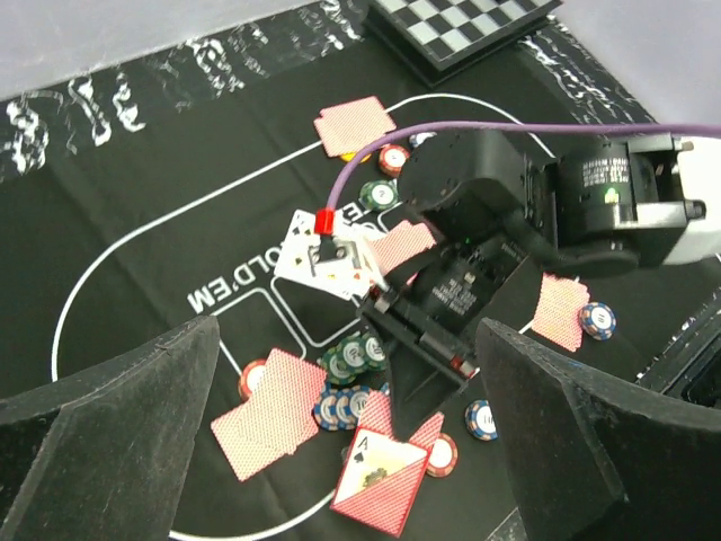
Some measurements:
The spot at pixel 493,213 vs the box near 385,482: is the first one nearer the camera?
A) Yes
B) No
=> A)
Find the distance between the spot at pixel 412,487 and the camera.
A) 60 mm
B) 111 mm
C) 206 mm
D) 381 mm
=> D)
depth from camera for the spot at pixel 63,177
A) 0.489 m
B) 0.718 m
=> A)
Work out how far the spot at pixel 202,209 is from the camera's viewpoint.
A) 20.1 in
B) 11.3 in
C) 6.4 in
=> A)
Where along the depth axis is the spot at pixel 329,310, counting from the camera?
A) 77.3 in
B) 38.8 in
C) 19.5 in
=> C)
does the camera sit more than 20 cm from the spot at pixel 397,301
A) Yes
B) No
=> A)
